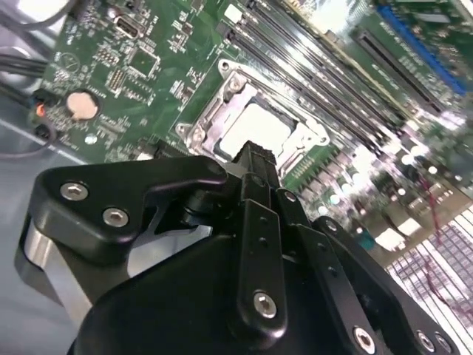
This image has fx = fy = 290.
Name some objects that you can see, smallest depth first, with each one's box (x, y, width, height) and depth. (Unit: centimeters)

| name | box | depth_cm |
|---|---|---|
| black cable | [0, 0, 78, 31] | 19.5 |
| black cable | [0, 54, 47, 15] | 20.3 |
| black cable | [0, 63, 44, 15] | 20.5 |
| green motherboard | [41, 0, 432, 217] | 20.8 |
| black cable | [0, 117, 58, 43] | 21.1 |

